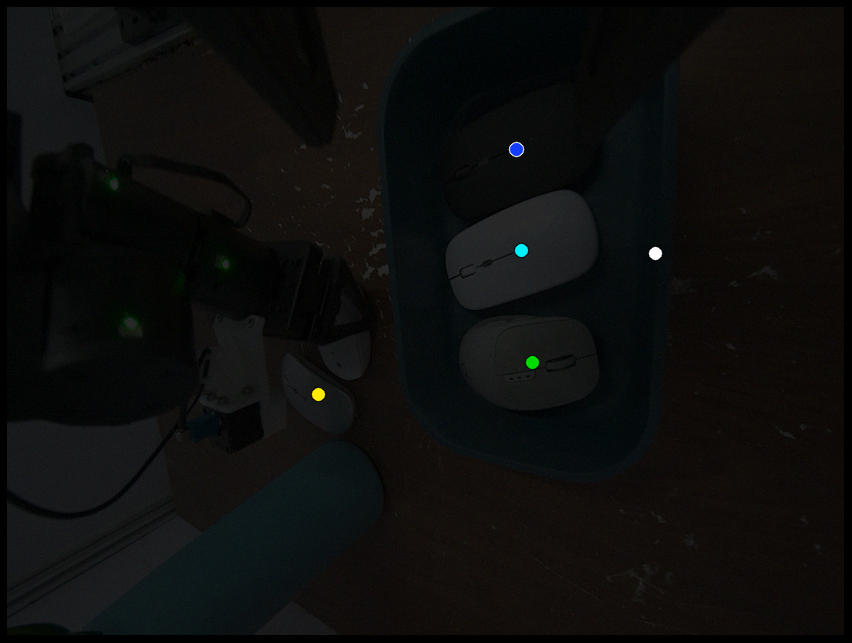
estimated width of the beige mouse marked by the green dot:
2.3 inches.
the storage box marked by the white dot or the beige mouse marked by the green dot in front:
The storage box.
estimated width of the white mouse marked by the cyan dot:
2.2 inches.
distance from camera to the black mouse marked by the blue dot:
8.6 inches.
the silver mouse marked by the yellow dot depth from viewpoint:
14.5 inches.
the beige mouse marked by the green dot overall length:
3.8 inches.
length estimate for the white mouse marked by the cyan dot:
4.2 inches.
